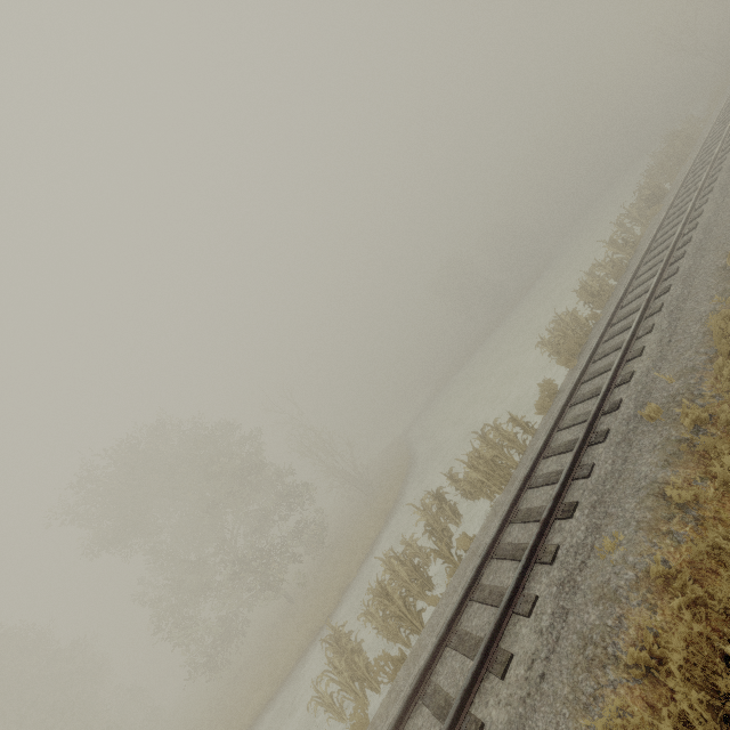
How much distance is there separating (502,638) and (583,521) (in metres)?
2.48

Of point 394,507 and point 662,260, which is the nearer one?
point 662,260

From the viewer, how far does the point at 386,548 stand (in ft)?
62.2

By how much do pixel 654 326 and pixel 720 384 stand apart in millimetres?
3597

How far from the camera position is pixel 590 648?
497 cm

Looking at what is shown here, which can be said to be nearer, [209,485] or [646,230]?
[646,230]

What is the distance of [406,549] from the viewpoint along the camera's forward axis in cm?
1160

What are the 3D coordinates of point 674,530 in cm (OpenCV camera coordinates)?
(459, 246, 541)

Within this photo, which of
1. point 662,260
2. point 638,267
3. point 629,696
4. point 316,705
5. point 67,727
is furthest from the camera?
point 67,727

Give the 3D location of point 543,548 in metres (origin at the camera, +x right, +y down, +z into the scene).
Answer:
(3.39, 3.48, 6.94)

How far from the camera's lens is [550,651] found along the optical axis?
17.8 feet

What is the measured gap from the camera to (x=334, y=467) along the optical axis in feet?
106

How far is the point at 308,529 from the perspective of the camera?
26859mm

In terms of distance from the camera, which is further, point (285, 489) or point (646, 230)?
point (285, 489)

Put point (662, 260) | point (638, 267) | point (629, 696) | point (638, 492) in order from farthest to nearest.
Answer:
point (638, 267) > point (662, 260) > point (638, 492) > point (629, 696)

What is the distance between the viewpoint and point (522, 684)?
532 centimetres

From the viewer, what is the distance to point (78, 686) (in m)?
27.3

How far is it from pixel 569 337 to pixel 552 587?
11147 mm

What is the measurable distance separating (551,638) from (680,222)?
16.1 metres

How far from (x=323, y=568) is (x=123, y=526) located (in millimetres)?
13057
